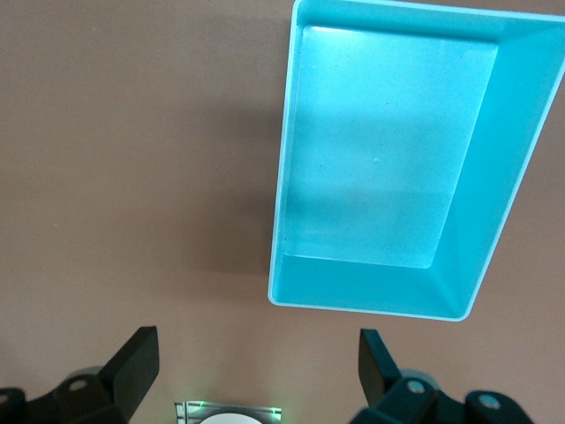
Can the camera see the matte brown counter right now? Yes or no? yes
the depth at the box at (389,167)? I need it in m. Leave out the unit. 0.435
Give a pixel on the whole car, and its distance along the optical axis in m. can't see any whole car
